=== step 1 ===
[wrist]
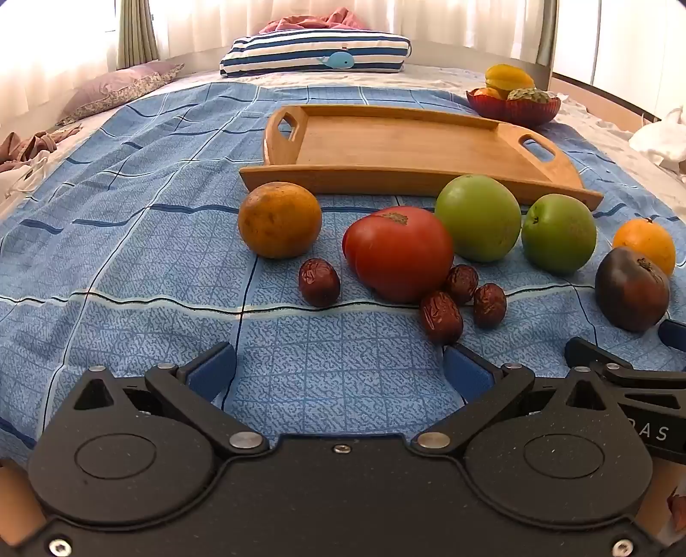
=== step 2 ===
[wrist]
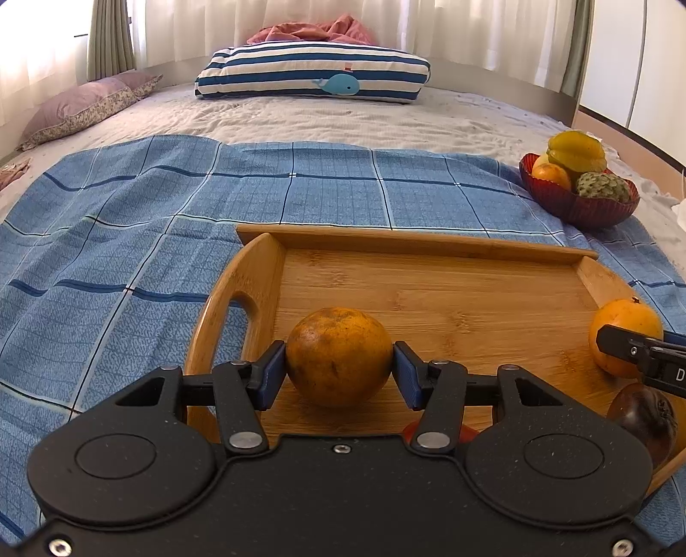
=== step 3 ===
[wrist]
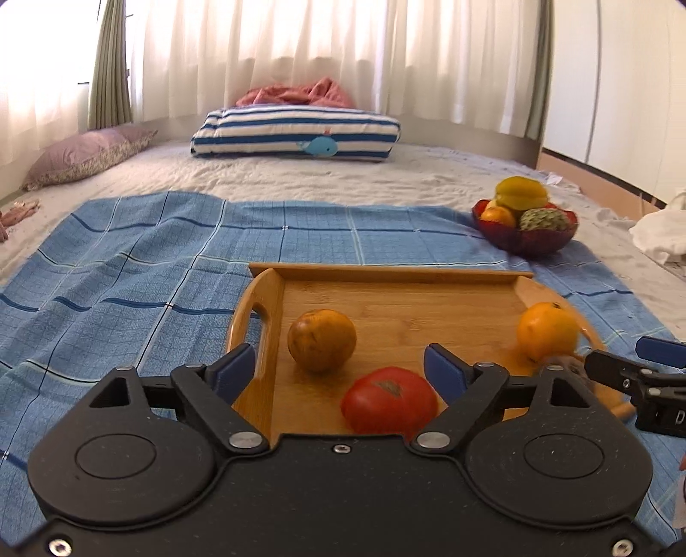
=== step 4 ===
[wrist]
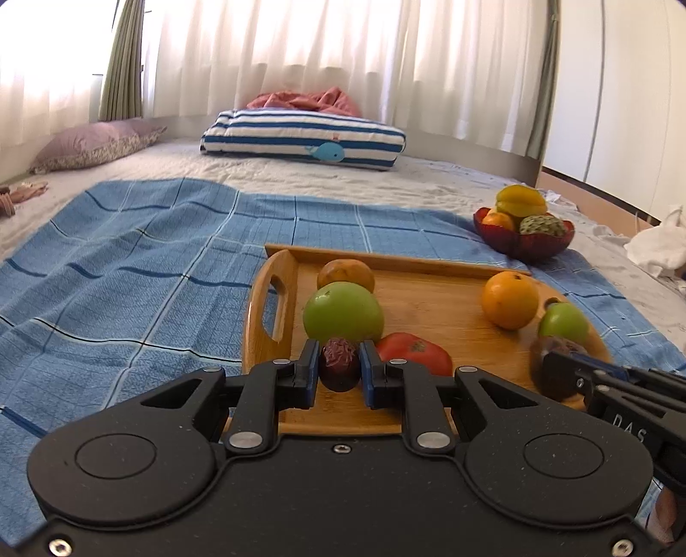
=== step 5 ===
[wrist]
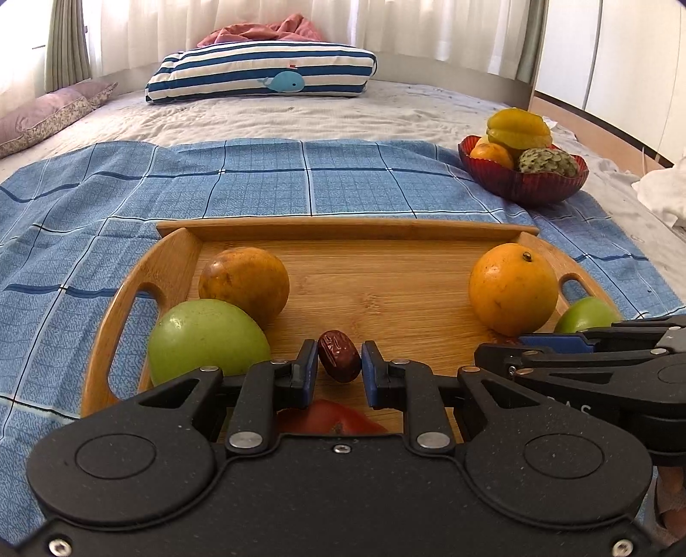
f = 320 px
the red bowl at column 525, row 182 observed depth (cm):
36.9
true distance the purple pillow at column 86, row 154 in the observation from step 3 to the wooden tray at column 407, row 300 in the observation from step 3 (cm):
123.0
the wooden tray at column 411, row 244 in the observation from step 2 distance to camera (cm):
26.7
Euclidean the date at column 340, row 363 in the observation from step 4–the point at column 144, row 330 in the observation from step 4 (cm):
20.0
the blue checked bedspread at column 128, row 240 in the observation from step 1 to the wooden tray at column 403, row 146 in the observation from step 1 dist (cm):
30.6
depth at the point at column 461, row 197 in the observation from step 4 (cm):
90.6
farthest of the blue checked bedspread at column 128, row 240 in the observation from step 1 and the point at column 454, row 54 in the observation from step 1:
point at column 454, row 54 in the observation from step 1
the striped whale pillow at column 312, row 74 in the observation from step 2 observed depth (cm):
79.1
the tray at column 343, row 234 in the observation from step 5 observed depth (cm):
27.2
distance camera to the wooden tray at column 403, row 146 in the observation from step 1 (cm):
35.7
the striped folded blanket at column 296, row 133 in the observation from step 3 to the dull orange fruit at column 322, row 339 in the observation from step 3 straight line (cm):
89.8
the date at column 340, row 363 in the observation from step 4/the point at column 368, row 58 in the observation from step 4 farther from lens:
point at column 368, row 58 in the observation from step 4
